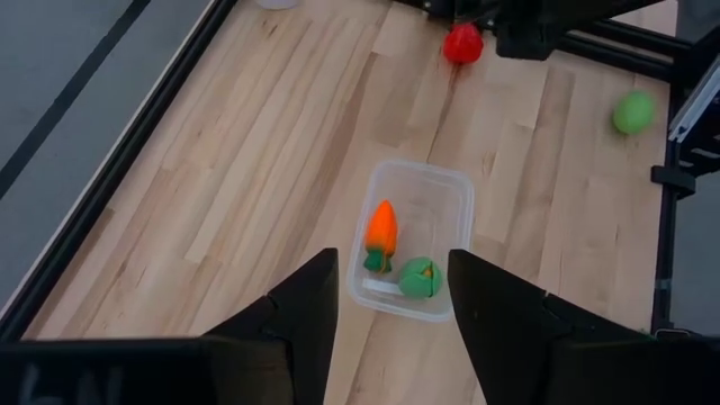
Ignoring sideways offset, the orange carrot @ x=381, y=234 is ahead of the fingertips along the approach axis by 0.308 m.
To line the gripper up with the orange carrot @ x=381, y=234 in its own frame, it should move 0.012 m to the right and 0.128 m down.
